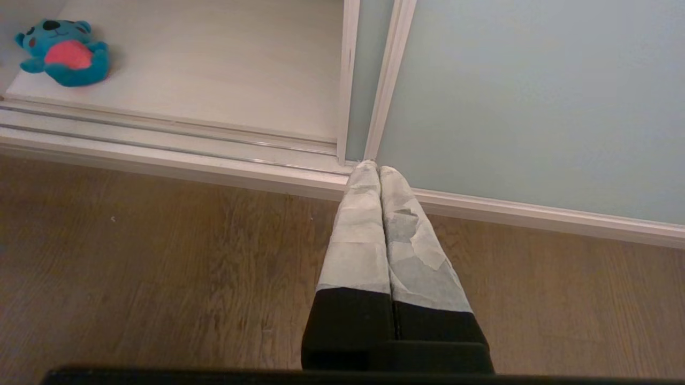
<question>Which object, the surface at (212, 203) or the surface at (638, 80), has more distance to the camera? Answer in a sentence.</question>
<answer>For the surface at (212, 203) versus the surface at (638, 80), the deeper object is the surface at (212, 203).</answer>
<question>I need to know which of the surface at (164, 236) and the surface at (115, 26) is farther from the camera. Answer in a sentence.</question>
<answer>Of the surface at (164, 236) and the surface at (115, 26), the camera is farther from the surface at (115, 26).</answer>
<question>Give me the range from the camera to the surface at (322, 143). (in cm) A rough figure will do. Answer in a sentence.</question>
<answer>The camera is separated from the surface at (322, 143) by 71 cm.</answer>
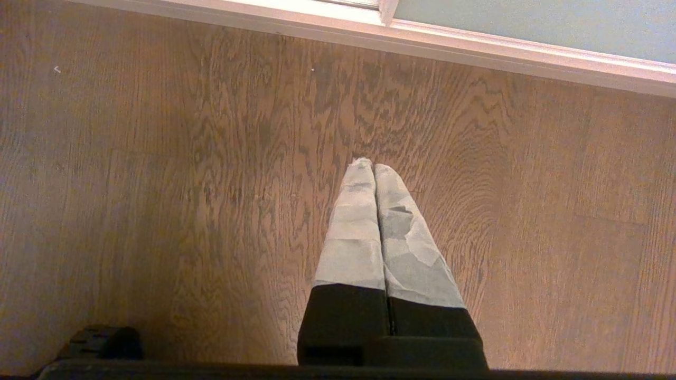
<question>Give me the range from the camera to the surface at (516, 362). (in cm) A rough figure will do. Answer in a sentence.</question>
<answer>The camera is separated from the surface at (516, 362) by 58 cm.</answer>
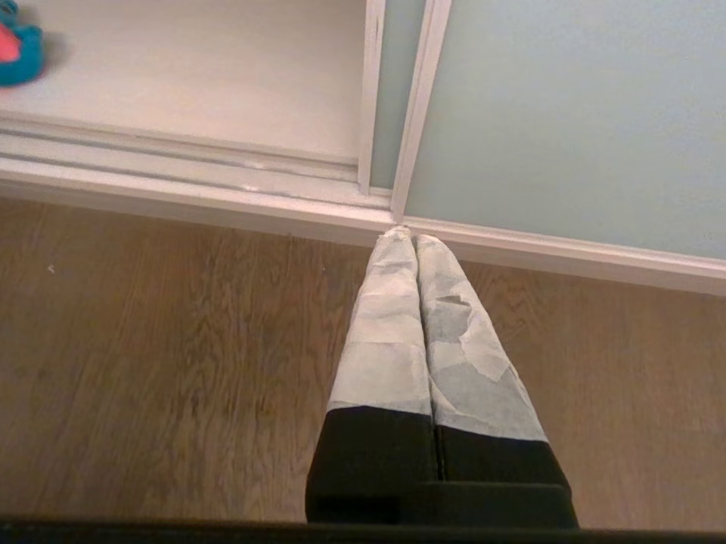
<question>Give me the range from the camera to the surface at (705, 515). (in cm) A rough figure will do. Answer in a sentence.</question>
<answer>The camera is separated from the surface at (705, 515) by 64 cm.</answer>
